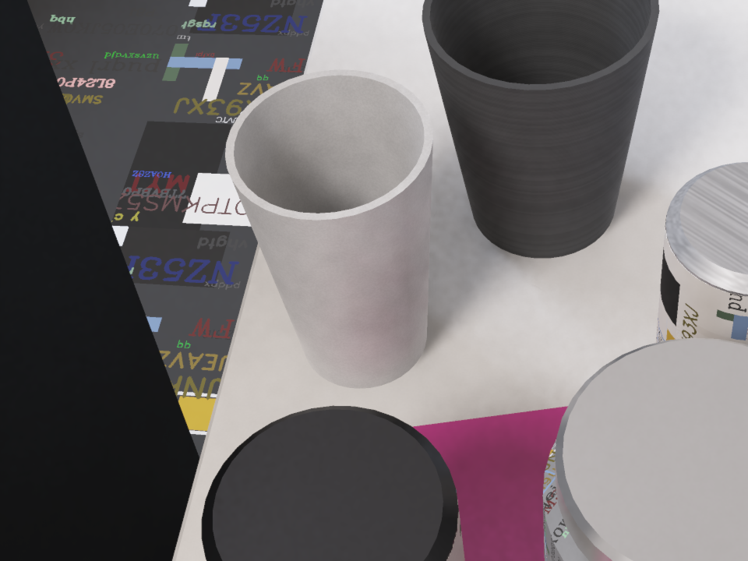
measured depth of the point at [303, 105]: 52 cm
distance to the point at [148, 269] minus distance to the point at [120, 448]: 45 cm
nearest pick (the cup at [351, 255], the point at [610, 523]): The point at [610, 523]
